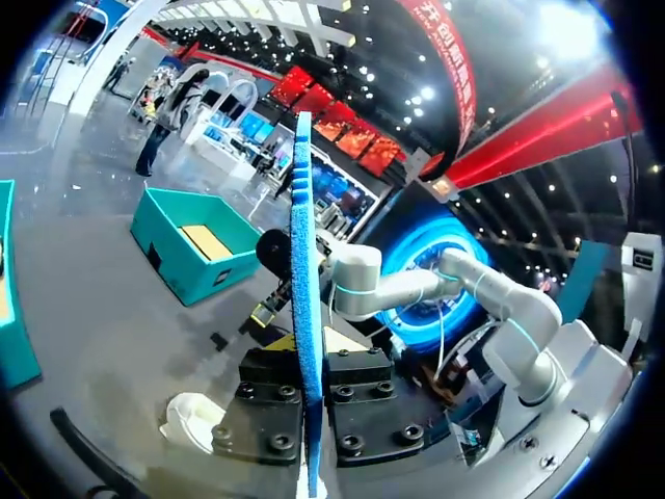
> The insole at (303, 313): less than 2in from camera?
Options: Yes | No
No
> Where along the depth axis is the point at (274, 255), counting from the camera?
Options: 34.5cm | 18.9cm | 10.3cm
34.5cm
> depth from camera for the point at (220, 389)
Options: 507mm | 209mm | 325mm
325mm
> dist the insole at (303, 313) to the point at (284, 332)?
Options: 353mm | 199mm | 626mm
626mm
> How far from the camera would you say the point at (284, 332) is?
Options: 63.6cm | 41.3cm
63.6cm
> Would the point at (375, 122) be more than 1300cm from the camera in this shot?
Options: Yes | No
No
